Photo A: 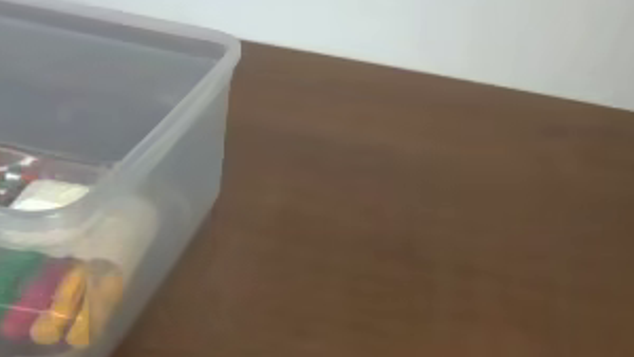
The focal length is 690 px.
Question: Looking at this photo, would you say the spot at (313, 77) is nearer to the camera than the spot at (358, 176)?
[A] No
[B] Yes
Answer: [A]

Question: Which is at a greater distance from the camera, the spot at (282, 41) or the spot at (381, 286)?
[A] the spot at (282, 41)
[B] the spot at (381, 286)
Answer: [A]

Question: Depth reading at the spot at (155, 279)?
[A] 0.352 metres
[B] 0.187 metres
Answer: [A]

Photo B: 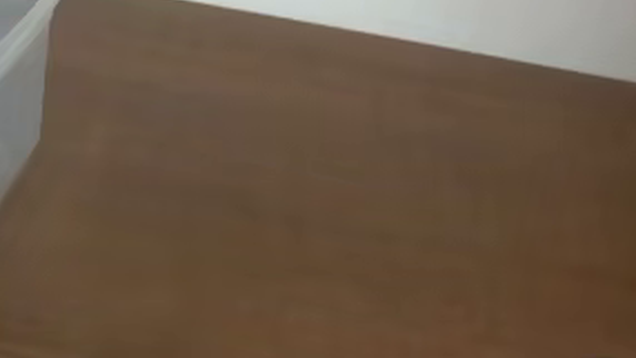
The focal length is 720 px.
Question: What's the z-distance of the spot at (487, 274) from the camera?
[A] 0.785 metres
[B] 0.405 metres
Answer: [B]

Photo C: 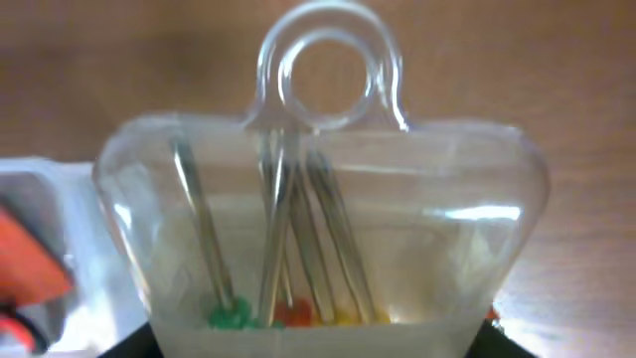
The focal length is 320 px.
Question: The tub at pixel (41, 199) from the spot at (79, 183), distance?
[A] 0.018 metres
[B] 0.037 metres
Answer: [B]

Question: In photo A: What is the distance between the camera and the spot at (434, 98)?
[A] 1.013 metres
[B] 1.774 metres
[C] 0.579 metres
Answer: [C]

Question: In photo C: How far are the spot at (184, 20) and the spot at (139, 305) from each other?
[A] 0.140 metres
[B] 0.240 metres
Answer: [B]

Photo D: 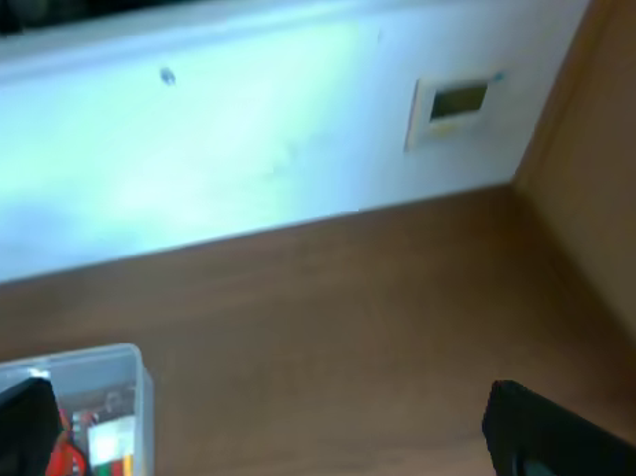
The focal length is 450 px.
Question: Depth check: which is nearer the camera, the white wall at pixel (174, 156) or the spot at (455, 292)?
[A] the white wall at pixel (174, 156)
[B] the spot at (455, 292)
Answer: [A]

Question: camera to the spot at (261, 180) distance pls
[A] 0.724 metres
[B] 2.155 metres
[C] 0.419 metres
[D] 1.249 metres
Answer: [A]

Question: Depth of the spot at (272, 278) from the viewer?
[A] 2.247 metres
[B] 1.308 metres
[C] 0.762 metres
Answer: [C]

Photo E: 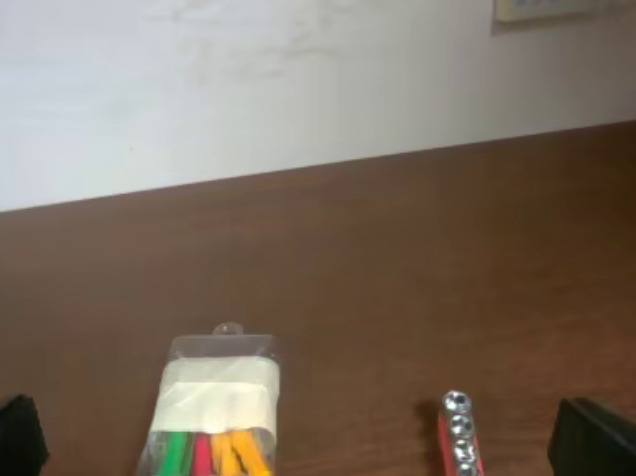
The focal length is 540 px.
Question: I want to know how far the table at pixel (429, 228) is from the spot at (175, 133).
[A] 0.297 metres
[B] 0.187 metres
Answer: [A]

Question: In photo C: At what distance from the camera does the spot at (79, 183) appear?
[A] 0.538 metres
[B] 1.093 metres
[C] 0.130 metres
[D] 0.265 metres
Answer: [D]

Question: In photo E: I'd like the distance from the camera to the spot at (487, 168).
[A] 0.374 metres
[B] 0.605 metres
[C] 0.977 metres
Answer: [B]

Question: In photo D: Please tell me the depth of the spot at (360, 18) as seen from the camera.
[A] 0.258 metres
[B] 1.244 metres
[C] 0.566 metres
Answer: [C]

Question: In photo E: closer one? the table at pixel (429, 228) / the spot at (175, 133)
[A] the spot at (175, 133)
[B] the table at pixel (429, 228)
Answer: [B]

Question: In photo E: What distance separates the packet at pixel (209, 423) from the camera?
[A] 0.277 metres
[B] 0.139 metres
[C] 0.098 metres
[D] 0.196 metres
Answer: [A]

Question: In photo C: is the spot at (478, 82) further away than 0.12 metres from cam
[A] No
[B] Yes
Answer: [B]

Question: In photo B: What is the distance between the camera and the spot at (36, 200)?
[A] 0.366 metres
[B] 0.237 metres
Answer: [A]

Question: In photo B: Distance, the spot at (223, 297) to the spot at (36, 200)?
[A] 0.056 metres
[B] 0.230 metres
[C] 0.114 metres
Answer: [C]

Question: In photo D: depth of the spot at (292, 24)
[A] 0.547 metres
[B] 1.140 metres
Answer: [A]

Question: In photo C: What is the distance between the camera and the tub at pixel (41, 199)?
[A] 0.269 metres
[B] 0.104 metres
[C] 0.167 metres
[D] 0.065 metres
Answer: [A]

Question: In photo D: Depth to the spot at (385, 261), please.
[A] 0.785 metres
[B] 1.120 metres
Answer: [A]

